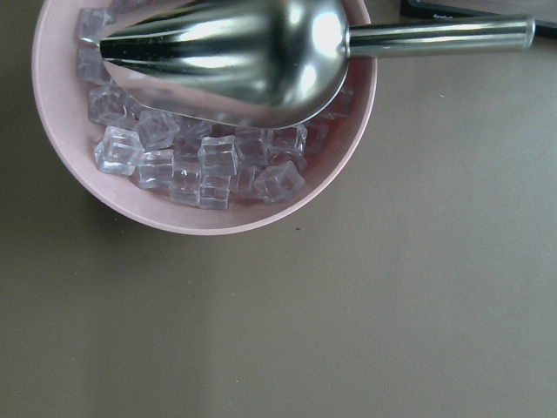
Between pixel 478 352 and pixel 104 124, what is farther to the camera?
pixel 478 352

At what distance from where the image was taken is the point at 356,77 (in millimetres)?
253

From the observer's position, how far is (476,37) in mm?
211

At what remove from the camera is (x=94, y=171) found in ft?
0.808

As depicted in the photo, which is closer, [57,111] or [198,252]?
[57,111]

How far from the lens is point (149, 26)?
239mm

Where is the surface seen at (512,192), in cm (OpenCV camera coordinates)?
(19.7, -1.3, 34.1)

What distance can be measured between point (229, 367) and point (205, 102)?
21.1 centimetres

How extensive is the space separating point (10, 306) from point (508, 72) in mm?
454

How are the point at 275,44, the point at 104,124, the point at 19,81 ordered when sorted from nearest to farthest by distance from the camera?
1. the point at 275,44
2. the point at 104,124
3. the point at 19,81

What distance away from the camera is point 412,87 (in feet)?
1.112

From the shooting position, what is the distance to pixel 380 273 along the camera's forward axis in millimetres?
334

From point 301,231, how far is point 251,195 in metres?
0.071

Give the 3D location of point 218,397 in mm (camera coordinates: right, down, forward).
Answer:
(-49, 154, 327)

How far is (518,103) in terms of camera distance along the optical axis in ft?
1.125

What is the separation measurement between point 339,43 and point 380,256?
0.180 m

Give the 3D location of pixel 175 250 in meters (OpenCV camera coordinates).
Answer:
(-0.085, 0.035, 0.327)

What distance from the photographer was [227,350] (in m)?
0.328

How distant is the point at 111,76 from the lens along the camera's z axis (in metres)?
0.250

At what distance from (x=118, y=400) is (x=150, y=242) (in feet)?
0.423

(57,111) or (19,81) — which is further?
(19,81)

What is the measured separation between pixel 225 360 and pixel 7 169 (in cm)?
23.3

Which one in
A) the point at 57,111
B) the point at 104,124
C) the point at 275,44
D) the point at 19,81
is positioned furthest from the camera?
the point at 19,81
